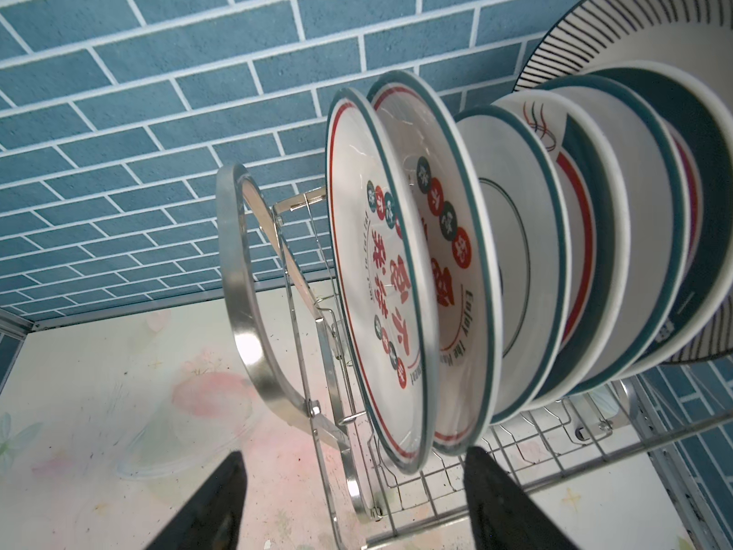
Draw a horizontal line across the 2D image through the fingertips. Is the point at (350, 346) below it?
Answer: No.
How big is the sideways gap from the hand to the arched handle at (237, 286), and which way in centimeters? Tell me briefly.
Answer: Around 5.5 cm left.
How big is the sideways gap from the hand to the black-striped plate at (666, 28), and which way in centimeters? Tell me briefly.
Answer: Around 16.0 cm right.
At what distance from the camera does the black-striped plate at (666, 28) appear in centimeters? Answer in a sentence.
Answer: The black-striped plate at (666, 28) sits about 15.7 cm away.
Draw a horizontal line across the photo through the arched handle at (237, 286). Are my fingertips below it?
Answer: Yes.
